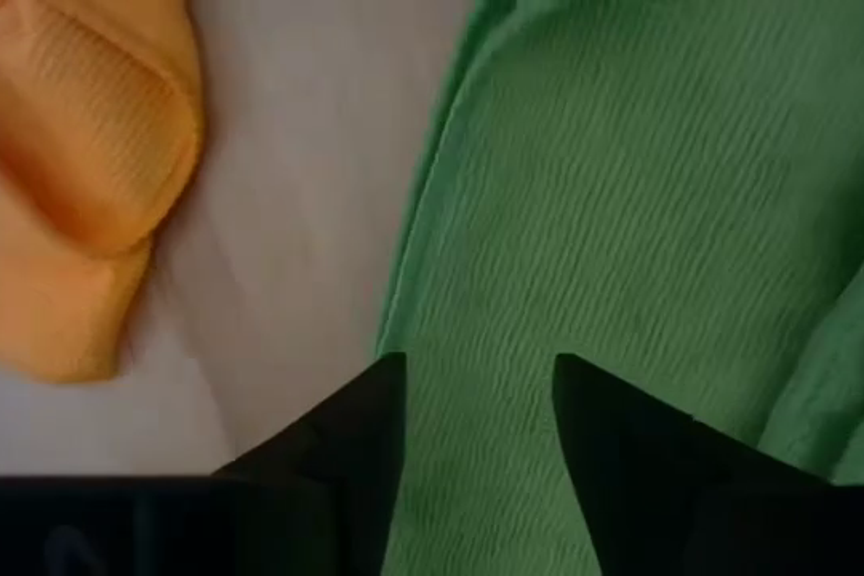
EE-frame delta to the green towel @ <648, 202> (centimeters; use signs: + is right and down and forward): +3, -4, +2
L/R offset to the cloth @ <64, 103> (centimeters; positive means right): -10
fingertip plane to the cloth @ <64, 103> (centimeters): 3
